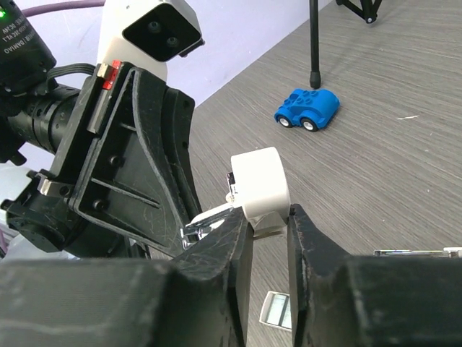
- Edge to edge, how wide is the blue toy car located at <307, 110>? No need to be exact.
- about 6 centimeters
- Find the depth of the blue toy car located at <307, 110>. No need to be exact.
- about 43 centimeters
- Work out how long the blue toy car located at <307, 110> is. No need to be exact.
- about 9 centimeters
